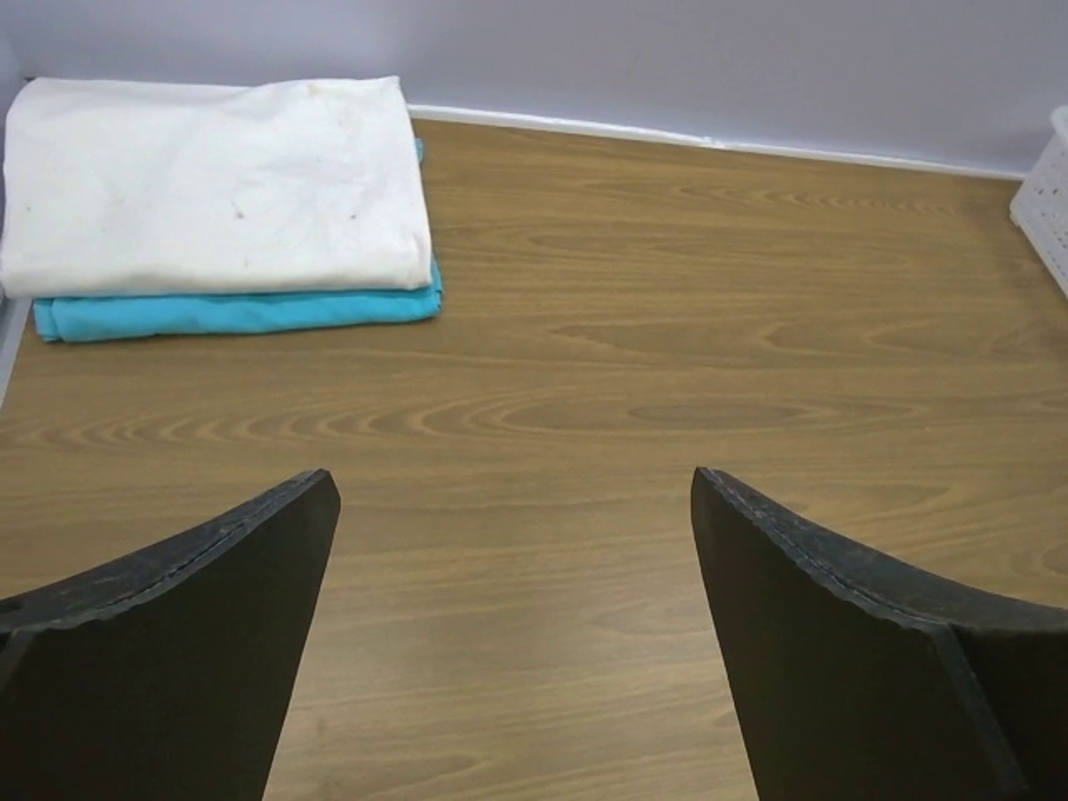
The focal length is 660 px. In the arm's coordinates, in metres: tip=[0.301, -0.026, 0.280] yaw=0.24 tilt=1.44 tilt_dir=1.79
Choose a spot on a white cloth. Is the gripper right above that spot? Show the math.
White cloth: at (151, 187)
Where the gripper would land: (436, 678)
Gap right in the picture ≈ -0.219 m
Gap up in the picture ≈ 0.290 m
Picture right, in the arm's axes = (cos(yaw), sin(yaw)) = (cos(0.24), sin(0.24)) = (0.971, 0.238)
Picture up, in the arm's axes = (-sin(yaw), cos(yaw)) = (-0.238, 0.971)
Move = gap right × picture right + gap up × picture up = -0.219 × (0.971, 0.238) + 0.290 × (-0.238, 0.971) = (-0.282, 0.229) m
New position = tip + move = (0.301, -0.026) + (-0.282, 0.229) = (0.019, 0.203) m
Length of the move = √((-0.282)² + 0.229²) = 0.363 m
Lined up (within 0.02 m)? 0.363 ≥ 0.02, so no
